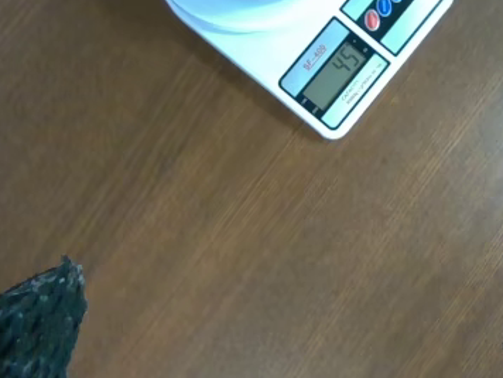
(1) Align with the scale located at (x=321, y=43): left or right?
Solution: Right.
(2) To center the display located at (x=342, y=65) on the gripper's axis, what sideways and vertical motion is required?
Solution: 2.8 cm right / 3.2 cm down.
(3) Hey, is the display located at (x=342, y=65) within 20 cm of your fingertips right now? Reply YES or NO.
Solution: NO.
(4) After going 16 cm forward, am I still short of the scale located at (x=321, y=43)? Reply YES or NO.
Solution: YES.
